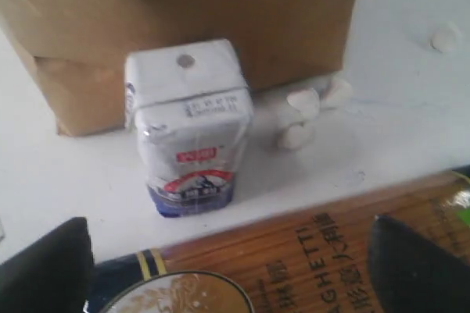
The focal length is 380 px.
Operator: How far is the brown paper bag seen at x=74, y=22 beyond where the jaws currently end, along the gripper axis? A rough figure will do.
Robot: approx. 0.07 m
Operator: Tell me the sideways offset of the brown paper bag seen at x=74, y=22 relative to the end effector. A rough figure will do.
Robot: 0.06 m to the left
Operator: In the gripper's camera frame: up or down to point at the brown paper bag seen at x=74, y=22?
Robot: up
